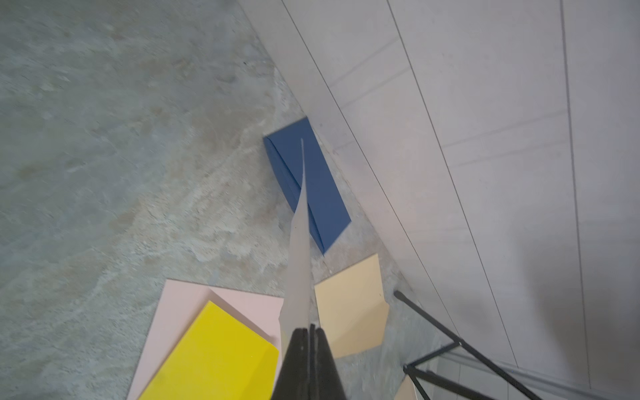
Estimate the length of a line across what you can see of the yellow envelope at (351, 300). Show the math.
Real size ~ 16.4 cm
Edge pixels: (344, 269), (362, 350)
Size in pixels = sqrt((362 - 344)**2 + (350 - 269)**2) = 83 px
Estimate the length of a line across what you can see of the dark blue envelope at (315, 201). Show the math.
Real size ~ 21.5 cm
Edge pixels: (283, 128), (333, 242)
Size in pixels = sqrt((333 - 283)**2 + (242 - 128)**2) = 124 px
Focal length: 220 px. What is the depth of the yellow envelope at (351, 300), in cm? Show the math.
Depth = focal length * real size / size in pixels = 220 * 16.4 / 83 = 43.5 cm
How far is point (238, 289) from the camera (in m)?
0.30
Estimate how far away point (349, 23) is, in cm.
33.1
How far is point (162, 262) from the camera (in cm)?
24.5
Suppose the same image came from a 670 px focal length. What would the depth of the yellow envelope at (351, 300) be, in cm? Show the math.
Depth = focal length * real size / size in pixels = 670 * 16.4 / 83 = 132.4 cm
